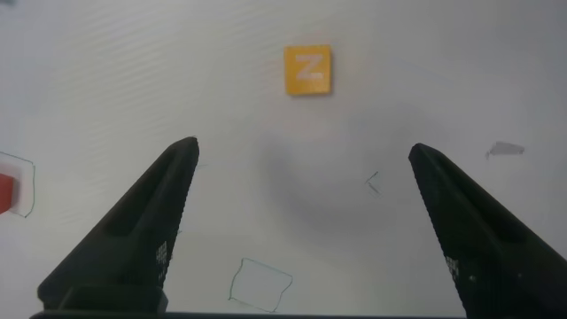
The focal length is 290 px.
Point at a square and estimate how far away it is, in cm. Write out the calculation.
Pixel: (307, 58)
Endpoints: (307, 46), (309, 93)
Size in pixels = sqrt((309 - 307)^2 + (93 - 46)^2) = 47 px
Real size ≈ 2.9 cm
Distance = focal length * real size / size in pixels = 290 * 2.9 / 47 = 17.9 cm
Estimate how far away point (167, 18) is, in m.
0.186
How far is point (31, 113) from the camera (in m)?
0.203
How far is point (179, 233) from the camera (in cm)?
24.0
